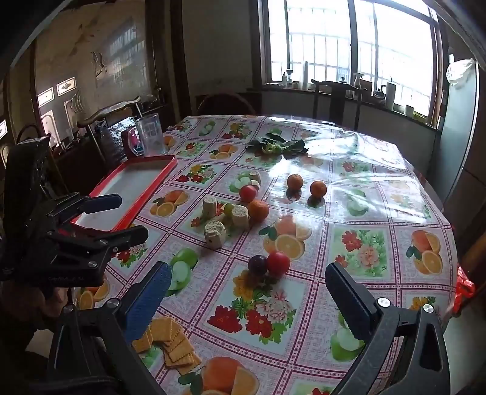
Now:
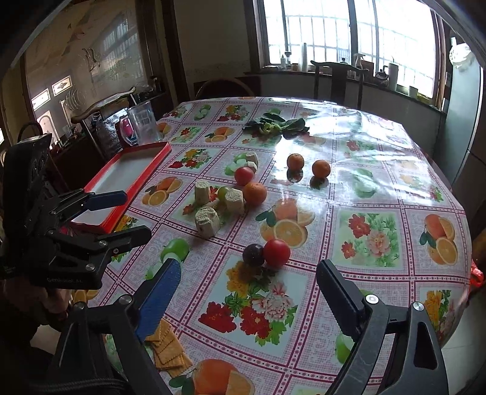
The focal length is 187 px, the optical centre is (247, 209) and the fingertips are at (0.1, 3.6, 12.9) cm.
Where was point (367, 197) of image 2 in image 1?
[360, 216]
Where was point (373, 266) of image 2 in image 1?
[363, 276]
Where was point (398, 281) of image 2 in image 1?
[385, 289]
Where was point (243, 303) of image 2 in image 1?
[248, 306]
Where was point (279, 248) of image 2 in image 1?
[281, 259]
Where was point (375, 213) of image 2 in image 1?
[366, 229]
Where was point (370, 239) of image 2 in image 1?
[360, 253]
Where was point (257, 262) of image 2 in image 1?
[261, 271]
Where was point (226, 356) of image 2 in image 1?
[233, 354]
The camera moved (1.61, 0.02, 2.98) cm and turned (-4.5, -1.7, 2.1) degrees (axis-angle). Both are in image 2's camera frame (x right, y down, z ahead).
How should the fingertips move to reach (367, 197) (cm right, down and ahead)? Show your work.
In image 1: (360, 216)
Lens distortion: too large to triangulate
Depth by eye ≈ 26.4 cm
Right of the camera ≈ 19.9 cm
Down from the camera ≈ -1.9 cm
Offset = (right, down, depth) − fingertips = (19.9, -1.9, 26.4) − (0.1, 3.6, 12.9) = (19.8, -5.5, 13.5) cm
Between the fingers? no
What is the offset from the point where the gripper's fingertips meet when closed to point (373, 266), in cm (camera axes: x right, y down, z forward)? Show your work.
In image 1: (363, 276)
Lens distortion: too large to triangulate
Depth by eye ≈ 18.6 cm
Right of the camera ≈ 15.6 cm
Down from the camera ≈ 7.2 cm
Offset = (right, down, depth) − fingertips = (15.6, 7.2, 18.6) − (0.1, 3.6, 12.9) = (15.5, 3.6, 5.7) cm
Between the fingers? no
